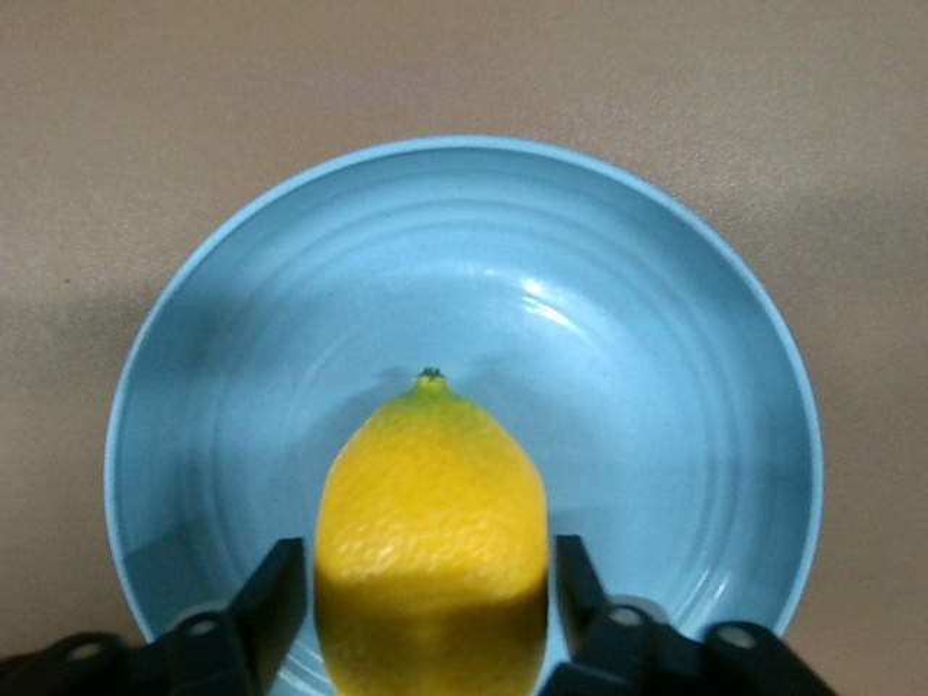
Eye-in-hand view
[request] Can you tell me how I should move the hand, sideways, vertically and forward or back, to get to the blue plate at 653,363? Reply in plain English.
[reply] Should be 67 mm to the right, 55 mm up and 10 mm forward.
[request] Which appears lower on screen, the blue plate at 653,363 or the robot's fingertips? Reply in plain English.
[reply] In the frame, the robot's fingertips appear lower than the blue plate at 653,363.
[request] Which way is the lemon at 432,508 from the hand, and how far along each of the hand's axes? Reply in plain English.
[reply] Roughly 3 mm to the right, 30 mm up and 39 mm back.
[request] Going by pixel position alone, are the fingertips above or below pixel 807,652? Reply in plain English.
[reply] The fingertips appear above pixel 807,652 in the camera image.
